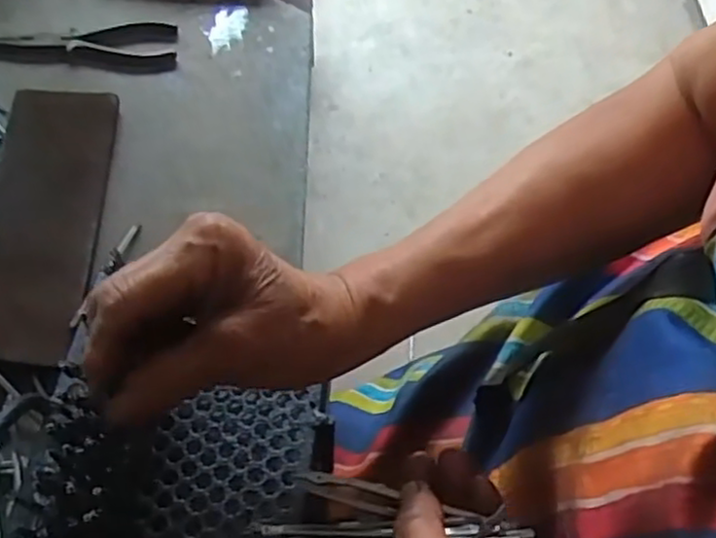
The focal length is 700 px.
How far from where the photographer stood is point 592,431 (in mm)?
307

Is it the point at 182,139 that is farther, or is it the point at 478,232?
the point at 182,139

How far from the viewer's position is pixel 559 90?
134.3 centimetres

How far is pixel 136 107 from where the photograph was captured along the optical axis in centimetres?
60.5

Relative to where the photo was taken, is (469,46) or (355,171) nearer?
(355,171)

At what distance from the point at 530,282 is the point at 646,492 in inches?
4.84

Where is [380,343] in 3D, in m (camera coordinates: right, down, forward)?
(0.010, 0.034, 0.316)

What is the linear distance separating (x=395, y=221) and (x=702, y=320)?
2.952 feet

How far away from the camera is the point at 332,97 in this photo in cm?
135.1

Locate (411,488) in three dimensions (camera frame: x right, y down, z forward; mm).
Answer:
(24, 101, 321)

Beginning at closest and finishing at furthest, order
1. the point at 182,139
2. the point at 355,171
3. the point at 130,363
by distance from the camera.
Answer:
the point at 130,363, the point at 182,139, the point at 355,171

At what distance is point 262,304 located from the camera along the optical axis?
0.280 metres

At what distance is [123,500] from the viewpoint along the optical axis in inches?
13.87

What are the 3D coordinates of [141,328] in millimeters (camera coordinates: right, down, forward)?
(-85, 23, 271)

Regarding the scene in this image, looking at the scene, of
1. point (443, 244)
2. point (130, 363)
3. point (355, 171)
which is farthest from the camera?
point (355, 171)

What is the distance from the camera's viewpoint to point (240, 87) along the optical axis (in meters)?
0.626

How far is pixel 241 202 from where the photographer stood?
554 mm

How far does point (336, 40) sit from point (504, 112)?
0.365m

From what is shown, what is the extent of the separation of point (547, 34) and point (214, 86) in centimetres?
102.0

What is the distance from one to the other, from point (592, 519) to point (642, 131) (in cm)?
17.4

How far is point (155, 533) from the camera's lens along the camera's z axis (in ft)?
1.131

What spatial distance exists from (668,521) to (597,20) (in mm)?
1424

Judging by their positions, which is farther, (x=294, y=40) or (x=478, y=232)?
(x=294, y=40)
